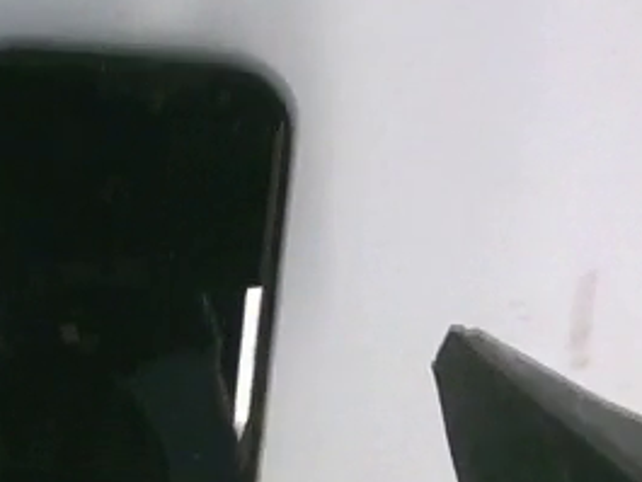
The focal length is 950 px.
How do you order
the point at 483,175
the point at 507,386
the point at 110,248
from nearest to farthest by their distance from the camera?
the point at 507,386
the point at 110,248
the point at 483,175

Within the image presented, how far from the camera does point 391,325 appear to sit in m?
0.232

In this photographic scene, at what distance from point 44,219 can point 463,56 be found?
100 millimetres

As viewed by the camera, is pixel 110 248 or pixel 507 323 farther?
pixel 507 323

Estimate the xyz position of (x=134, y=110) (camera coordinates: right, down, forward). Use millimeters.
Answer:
(-39, -27, 195)

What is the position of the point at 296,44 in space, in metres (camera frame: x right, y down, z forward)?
(-0.006, -0.043, 0.210)

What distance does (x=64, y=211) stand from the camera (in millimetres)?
197

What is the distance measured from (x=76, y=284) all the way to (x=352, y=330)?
0.068 m

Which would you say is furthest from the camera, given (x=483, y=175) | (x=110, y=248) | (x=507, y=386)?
(x=483, y=175)

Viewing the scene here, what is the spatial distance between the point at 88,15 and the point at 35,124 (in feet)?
0.087

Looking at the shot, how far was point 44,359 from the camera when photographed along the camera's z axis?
0.204m

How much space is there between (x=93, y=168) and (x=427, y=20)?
0.265 ft

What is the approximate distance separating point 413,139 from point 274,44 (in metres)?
0.039

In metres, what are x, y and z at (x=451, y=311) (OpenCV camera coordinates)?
(0.031, 0.017, 0.234)

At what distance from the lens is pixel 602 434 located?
10.9 cm

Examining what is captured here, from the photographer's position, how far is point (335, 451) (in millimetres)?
237

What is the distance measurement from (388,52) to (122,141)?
0.063 m

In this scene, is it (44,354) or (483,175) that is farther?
(483,175)

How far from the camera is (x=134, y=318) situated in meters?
0.206

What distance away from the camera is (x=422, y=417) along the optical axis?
0.786 feet

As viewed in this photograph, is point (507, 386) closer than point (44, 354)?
Yes

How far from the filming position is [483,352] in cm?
14.5

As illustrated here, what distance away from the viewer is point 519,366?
136mm
